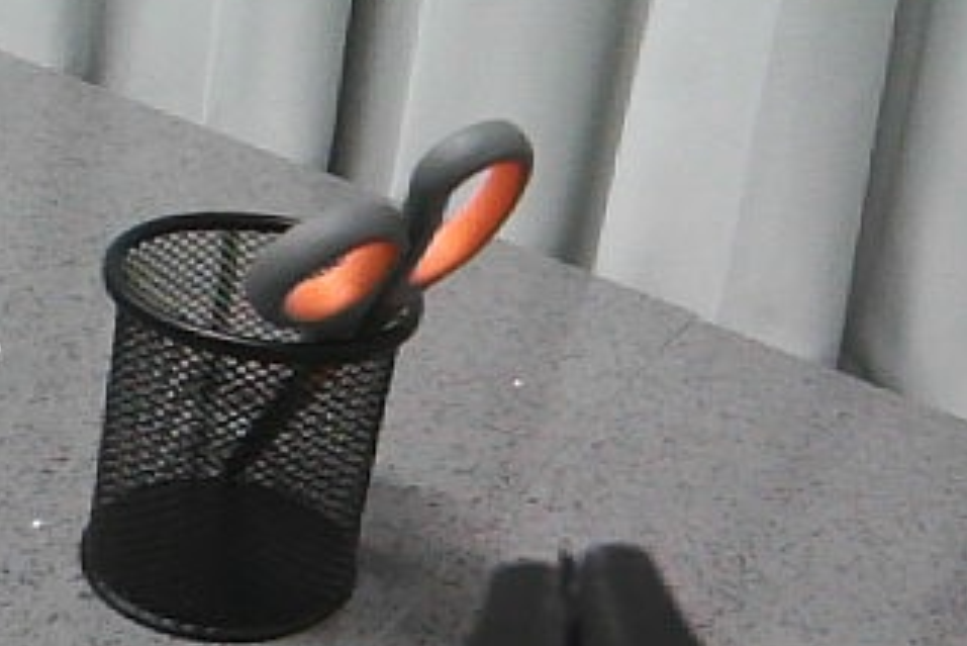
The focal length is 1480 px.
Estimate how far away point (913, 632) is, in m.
0.505
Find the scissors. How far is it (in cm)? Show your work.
Pixel: (341, 271)
Opposite edges: (267, 318), (531, 163)
Span in the image = sqrt((531 - 267)^2 + (318 - 163)^2) = 306 px
True span ≈ 7.3 cm
Distance from the camera = focal length * true span / span in the image = 1480 * 7.3 / 306 = 35.3 cm
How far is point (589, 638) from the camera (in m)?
0.096
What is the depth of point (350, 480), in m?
0.425
